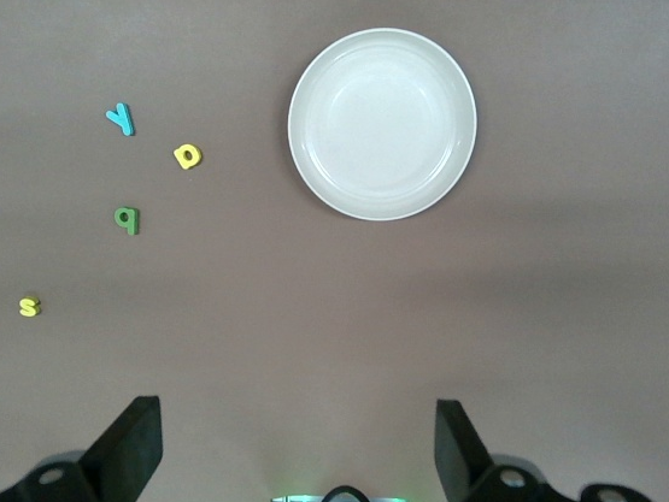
Query: Compute the depth of pixel column 405, row 379 in camera coordinates. (Unit: centimeters) Roughly is fine.
Result: 61 centimeters
Query: Pixel column 416, row 254: less than 30 centimeters from camera? True or false?
Result: false
Query: Which is closer: pixel column 238, row 246, pixel column 350, row 11?
Result: pixel column 350, row 11
Query: What's the depth of pixel column 573, row 385 in this frame in centimeters? Roughly is fine.
Result: 60 centimeters
Query: What is the distance between pixel column 350, row 11 and pixel column 573, row 385, measured point to point in centimeters? Roughly is fine.
Result: 53 centimeters
